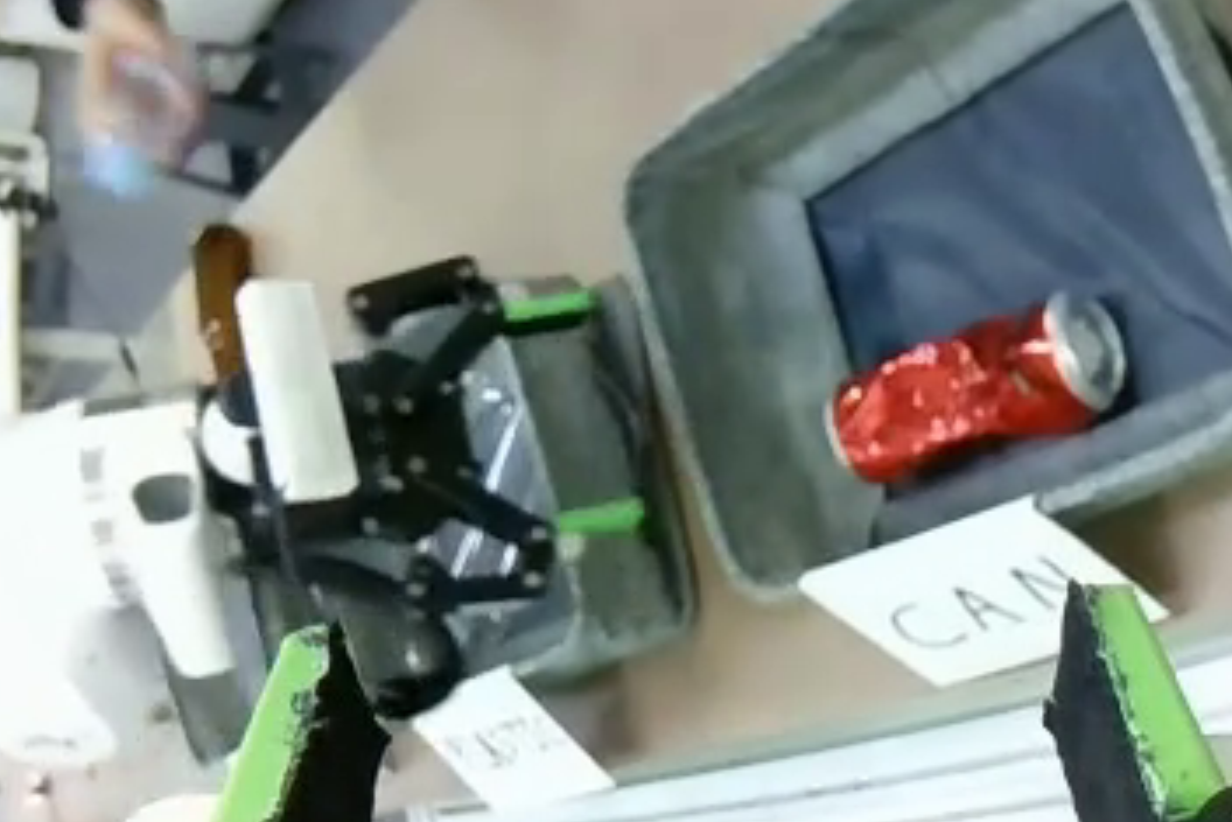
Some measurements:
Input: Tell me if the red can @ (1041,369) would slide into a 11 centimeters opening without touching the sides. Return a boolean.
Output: true
